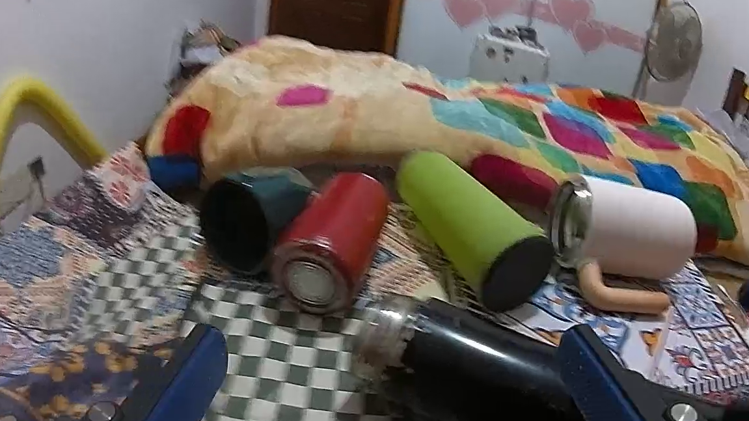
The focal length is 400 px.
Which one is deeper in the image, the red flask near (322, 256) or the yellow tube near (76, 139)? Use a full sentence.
Comparing the yellow tube near (76, 139) with the red flask near (322, 256), the object at greater depth is the yellow tube.

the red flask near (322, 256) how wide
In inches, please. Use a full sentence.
The breadth of the red flask near (322, 256) is about 2 inches.

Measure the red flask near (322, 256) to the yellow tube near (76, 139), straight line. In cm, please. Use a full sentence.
The segment joining the red flask near (322, 256) and the yellow tube near (76, 139) has a length of 131 centimeters.

